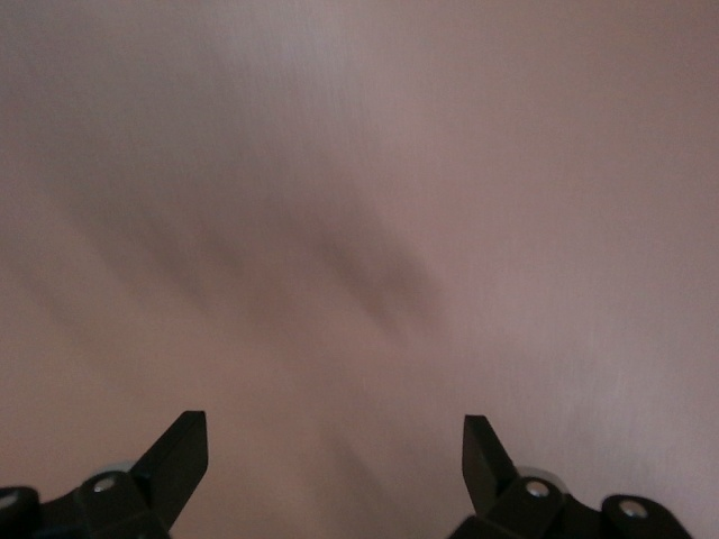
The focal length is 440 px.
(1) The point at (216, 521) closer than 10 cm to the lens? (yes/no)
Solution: no
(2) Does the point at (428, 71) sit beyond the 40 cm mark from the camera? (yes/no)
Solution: no
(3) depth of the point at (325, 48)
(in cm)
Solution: approx. 22.1 cm
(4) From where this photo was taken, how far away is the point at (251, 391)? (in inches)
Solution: approx. 9.7 in
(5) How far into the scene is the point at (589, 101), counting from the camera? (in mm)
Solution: approx. 208 mm
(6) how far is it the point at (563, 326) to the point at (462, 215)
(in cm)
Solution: approx. 7.7 cm
